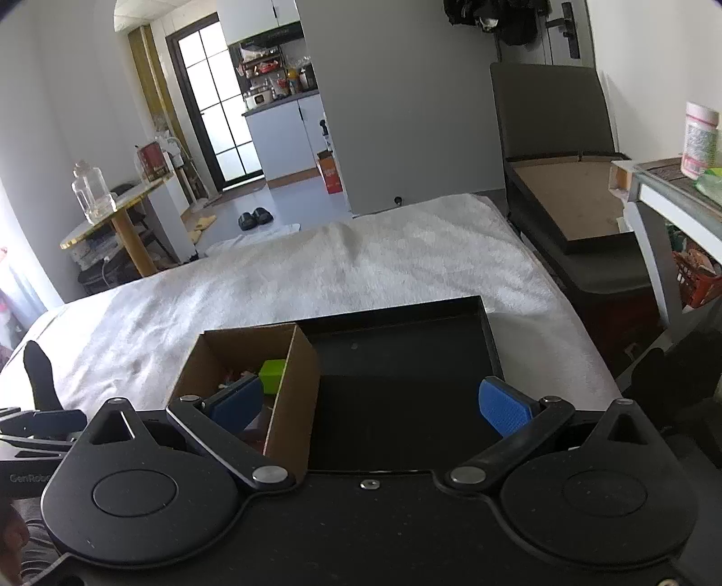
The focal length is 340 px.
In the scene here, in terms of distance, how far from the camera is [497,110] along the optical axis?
72.1cm

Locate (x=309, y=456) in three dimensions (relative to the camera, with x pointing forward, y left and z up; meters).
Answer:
(0.349, 0.069, -0.183)

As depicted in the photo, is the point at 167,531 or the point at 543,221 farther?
the point at 543,221

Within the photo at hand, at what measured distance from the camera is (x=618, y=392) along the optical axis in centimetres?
31.1

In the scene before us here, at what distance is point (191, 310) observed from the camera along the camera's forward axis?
2.204 ft

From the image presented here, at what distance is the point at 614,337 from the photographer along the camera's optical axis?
561mm

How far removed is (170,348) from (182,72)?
323.7 cm

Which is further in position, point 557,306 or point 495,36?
point 495,36

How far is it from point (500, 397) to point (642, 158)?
96.5cm

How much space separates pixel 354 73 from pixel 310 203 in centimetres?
106.4

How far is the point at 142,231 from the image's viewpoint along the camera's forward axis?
4.950 feet

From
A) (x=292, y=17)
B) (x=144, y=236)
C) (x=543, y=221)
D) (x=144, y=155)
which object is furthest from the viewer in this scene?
(x=292, y=17)

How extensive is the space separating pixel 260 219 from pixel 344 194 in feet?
2.393

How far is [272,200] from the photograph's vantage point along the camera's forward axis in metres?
2.504

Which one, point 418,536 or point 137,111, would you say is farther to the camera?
point 137,111

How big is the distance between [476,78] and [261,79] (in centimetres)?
206.7

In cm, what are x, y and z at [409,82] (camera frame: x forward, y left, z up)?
(134.5, -18.9, 101.2)

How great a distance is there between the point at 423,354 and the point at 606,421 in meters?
0.369

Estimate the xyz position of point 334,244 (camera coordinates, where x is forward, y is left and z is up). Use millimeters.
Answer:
(736, 78, 115)

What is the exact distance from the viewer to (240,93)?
258.1 cm

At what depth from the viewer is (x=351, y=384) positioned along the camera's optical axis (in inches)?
16.53

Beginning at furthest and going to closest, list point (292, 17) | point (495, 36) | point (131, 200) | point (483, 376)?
point (292, 17), point (495, 36), point (131, 200), point (483, 376)

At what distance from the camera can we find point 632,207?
29.6cm
